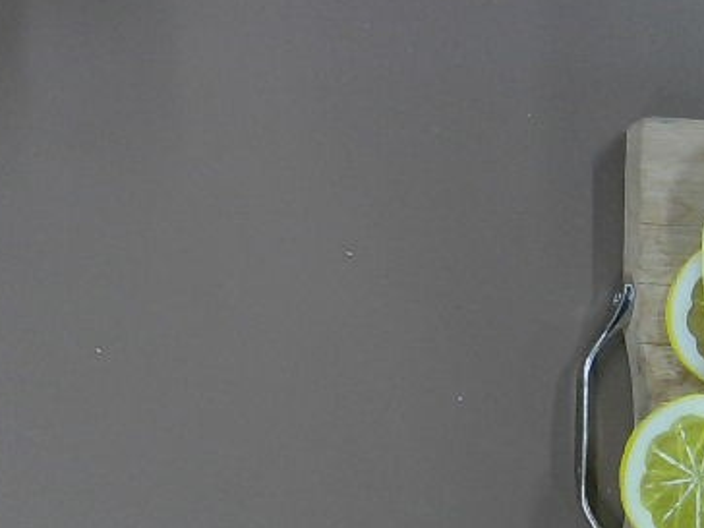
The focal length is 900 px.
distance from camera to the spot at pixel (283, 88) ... 34 centimeters.
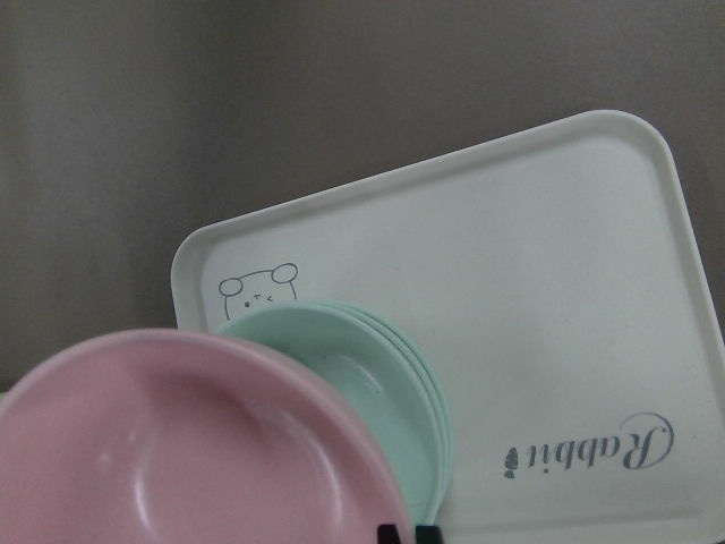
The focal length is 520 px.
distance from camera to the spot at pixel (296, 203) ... 33 centimeters.
